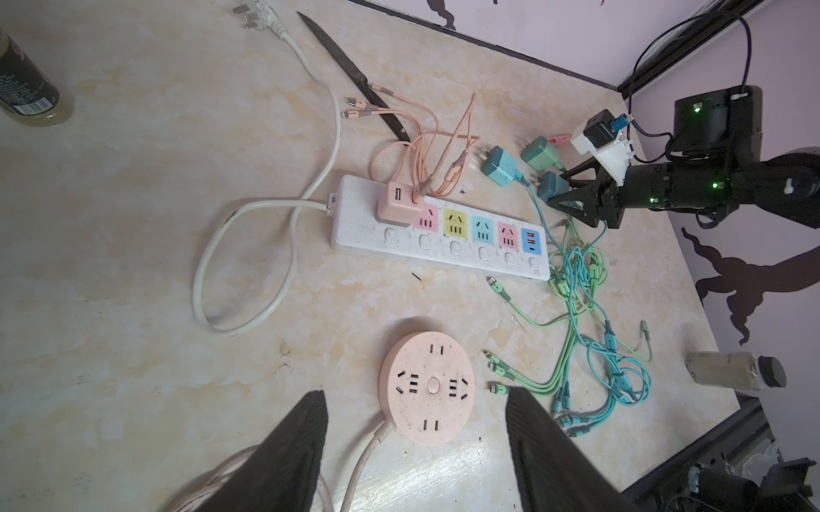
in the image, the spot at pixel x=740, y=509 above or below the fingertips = below
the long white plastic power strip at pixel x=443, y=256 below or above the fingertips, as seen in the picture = above
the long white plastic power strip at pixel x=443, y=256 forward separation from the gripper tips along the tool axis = 23.6 centimetres
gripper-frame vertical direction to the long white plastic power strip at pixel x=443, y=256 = down
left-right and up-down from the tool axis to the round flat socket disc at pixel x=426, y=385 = 1.3 centimetres to the right, then 16.3 centimetres down
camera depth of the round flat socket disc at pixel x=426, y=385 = 29.1 centimetres
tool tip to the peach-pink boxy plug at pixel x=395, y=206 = 20.6 centimetres
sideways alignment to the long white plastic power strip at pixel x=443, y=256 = 3.6 centimetres to the right
